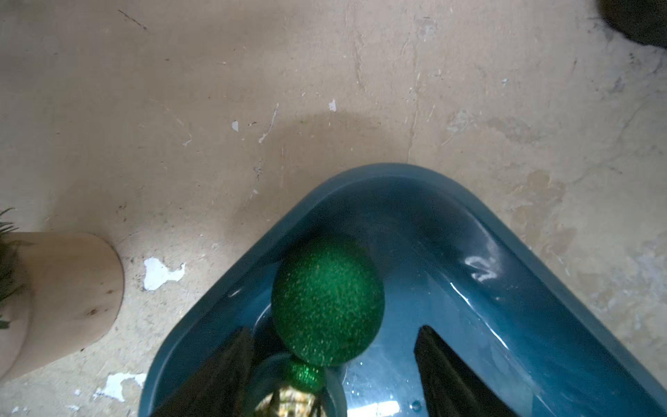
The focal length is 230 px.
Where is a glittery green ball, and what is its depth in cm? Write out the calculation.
Pixel: (327, 296)
Edges: (277, 332), (377, 273)
Span in the image = sqrt((377 - 277)**2 + (332 - 273)**2) = 116 px
True span ~ 5.3 cm
Depth = focal length * true span / span in the image = 230 * 5.3 / 116 = 10.5 cm
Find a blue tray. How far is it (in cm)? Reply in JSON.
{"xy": [466, 281], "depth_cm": 14.1}
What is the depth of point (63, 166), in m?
0.173
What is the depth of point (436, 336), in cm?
8.6
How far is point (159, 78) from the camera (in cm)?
17.6
